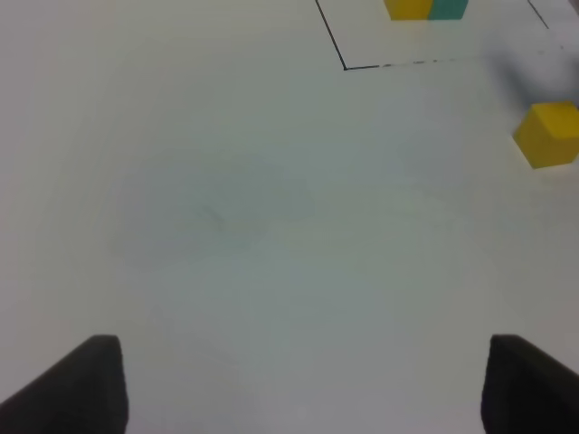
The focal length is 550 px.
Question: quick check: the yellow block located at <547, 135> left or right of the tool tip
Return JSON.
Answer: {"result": "right"}

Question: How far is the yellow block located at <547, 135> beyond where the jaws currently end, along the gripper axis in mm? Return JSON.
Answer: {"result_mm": 328}

